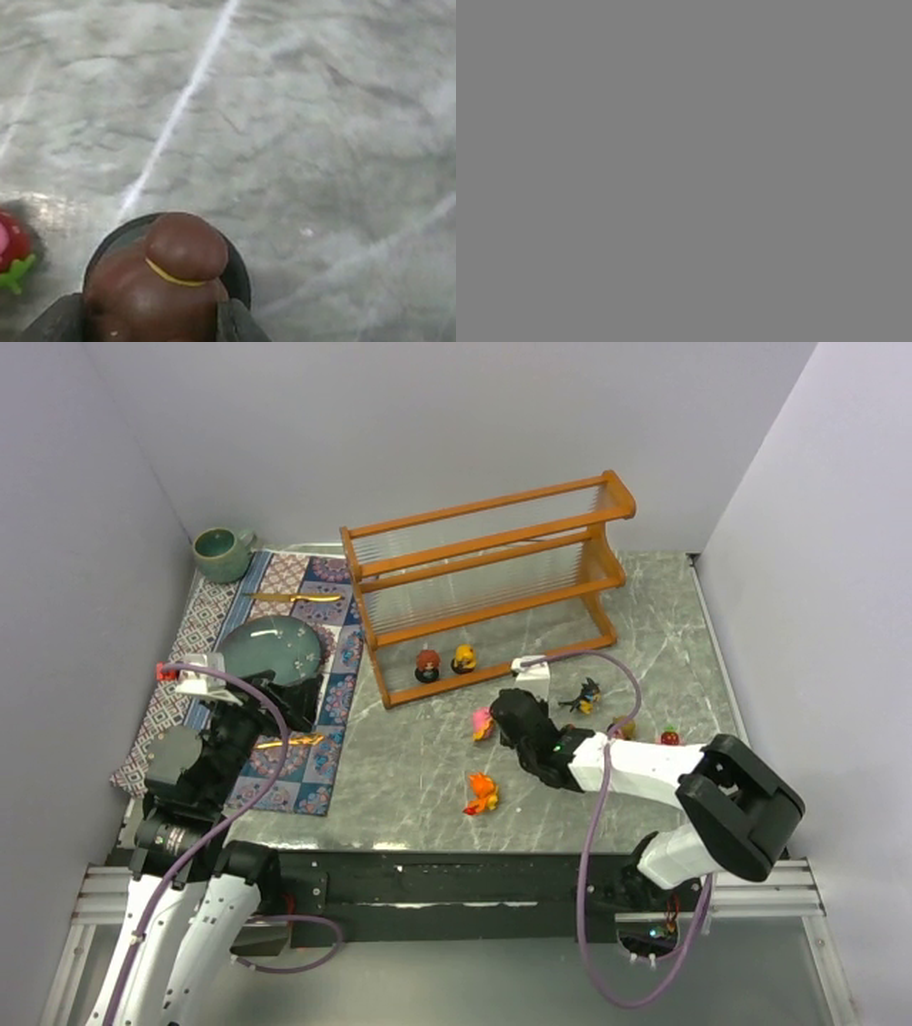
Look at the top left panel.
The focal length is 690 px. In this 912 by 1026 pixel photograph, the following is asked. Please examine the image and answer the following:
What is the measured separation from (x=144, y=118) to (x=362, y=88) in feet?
0.21

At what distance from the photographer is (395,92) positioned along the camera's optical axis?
0.21m

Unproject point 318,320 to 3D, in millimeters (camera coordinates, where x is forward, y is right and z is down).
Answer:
(195, 25, 42)

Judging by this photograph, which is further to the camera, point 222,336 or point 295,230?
point 295,230

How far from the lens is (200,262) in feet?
0.45

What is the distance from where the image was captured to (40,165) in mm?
197

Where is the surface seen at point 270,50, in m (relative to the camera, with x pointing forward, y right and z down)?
(0.208, 0.012, -0.035)

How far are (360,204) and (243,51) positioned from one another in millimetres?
56

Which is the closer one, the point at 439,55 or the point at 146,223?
the point at 146,223

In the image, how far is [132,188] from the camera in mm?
198

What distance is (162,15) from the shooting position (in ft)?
0.68

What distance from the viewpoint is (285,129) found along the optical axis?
20.4 centimetres

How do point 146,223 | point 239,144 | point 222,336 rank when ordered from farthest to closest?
point 239,144 → point 146,223 → point 222,336

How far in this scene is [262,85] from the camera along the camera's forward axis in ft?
0.68

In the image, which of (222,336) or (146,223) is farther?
(146,223)

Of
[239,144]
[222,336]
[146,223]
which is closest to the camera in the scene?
[222,336]

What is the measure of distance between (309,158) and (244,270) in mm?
40

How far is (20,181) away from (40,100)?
25 millimetres

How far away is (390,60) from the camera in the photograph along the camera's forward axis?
0.21 meters

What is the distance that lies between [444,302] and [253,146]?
70 mm

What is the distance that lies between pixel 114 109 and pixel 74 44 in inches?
0.91

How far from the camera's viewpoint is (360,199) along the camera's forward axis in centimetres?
20.2

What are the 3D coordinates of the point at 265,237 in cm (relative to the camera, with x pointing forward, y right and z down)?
(19.8, 1.1, 1.9)
